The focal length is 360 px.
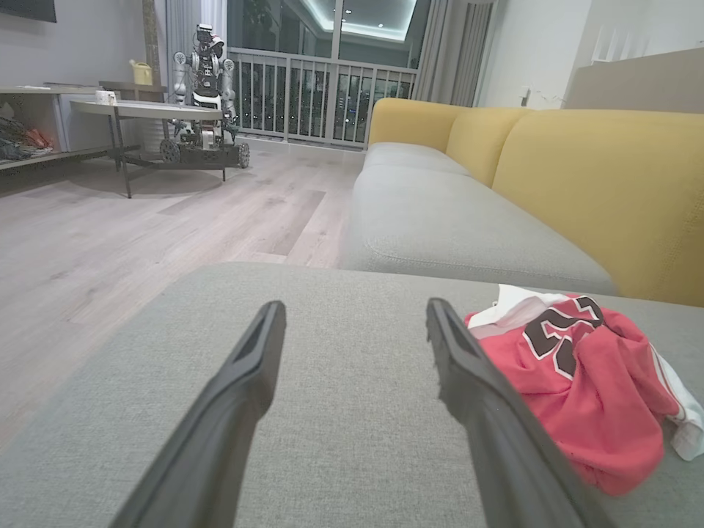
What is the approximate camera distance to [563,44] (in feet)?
5.72

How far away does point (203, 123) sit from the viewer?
2709mm

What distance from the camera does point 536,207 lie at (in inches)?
46.56

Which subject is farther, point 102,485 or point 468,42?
point 468,42

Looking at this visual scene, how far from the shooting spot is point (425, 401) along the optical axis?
30.1 cm

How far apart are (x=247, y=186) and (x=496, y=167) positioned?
1.57m

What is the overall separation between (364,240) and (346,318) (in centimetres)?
39.2

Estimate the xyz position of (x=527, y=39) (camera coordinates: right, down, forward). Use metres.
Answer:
(1.113, -1.421, 2.168)

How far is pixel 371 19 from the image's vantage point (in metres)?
3.32

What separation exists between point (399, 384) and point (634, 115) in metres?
0.99

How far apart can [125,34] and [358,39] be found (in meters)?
2.05

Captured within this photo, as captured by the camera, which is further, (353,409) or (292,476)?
(353,409)

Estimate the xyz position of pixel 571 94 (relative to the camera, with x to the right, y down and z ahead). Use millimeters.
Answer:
(1028, -796, 1612)

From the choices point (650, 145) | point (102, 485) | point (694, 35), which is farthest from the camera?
point (694, 35)

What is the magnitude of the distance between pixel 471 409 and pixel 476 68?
12.292ft

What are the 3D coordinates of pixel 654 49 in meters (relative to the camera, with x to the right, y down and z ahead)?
(1.322, -0.937, 1.457)

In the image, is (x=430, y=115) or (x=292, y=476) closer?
(x=292, y=476)

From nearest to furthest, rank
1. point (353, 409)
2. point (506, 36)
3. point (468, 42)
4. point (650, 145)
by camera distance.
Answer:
1. point (353, 409)
2. point (650, 145)
3. point (506, 36)
4. point (468, 42)

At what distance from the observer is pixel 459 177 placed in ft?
4.67

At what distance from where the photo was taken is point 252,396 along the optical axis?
0.08 meters

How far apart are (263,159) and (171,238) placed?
2017 mm

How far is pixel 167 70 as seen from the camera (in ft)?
9.91

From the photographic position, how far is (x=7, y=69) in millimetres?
1916
